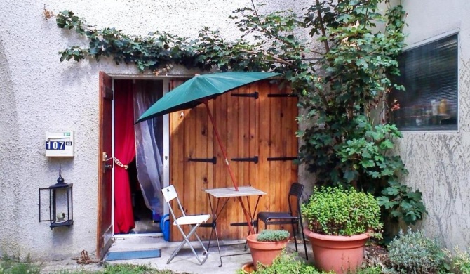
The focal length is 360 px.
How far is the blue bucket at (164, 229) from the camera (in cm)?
473.4
